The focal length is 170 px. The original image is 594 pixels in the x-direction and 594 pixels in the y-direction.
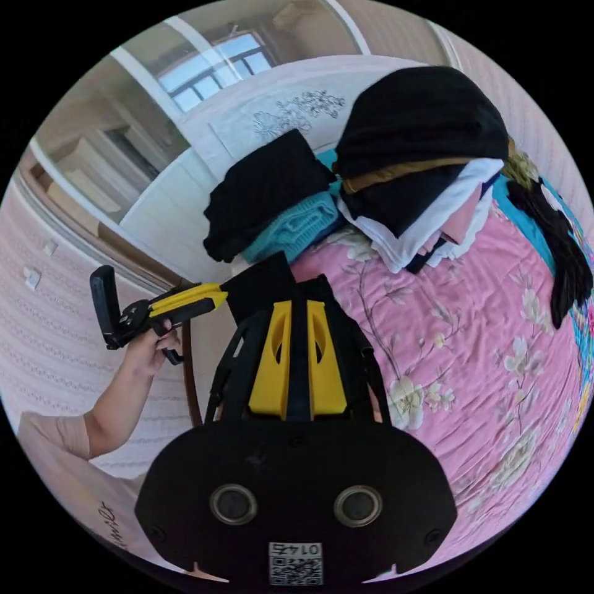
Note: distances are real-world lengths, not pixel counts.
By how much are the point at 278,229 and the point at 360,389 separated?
31.9 cm

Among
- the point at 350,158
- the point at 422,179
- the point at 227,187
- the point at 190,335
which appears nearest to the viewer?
the point at 422,179

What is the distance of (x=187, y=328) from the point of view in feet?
4.029

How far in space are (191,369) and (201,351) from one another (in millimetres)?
162

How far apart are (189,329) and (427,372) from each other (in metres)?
1.504

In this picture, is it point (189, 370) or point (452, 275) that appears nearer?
point (452, 275)

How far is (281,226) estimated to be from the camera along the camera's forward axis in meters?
0.315

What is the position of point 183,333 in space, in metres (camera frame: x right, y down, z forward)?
(-0.899, 0.256, 1.171)

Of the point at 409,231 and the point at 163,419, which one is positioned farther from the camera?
the point at 163,419

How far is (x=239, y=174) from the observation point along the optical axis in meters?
0.343

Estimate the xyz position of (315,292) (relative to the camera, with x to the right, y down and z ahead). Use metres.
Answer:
(0.034, -0.015, 0.325)

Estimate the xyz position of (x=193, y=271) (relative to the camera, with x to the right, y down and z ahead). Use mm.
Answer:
(-758, -211, 1109)

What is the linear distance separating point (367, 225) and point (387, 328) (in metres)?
0.190

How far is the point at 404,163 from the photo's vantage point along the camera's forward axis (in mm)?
170

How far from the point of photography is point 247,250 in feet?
1.145

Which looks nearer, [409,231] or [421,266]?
[409,231]

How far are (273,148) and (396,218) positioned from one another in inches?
12.55

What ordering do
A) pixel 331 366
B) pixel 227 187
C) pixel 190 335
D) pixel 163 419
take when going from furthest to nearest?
1. pixel 190 335
2. pixel 163 419
3. pixel 227 187
4. pixel 331 366

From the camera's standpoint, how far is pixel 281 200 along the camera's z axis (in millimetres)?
294

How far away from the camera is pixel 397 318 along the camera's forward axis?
0.922ft

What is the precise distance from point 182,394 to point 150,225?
111.1 centimetres

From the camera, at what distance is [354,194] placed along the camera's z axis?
0.875 ft

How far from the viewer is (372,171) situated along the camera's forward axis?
21.0 cm
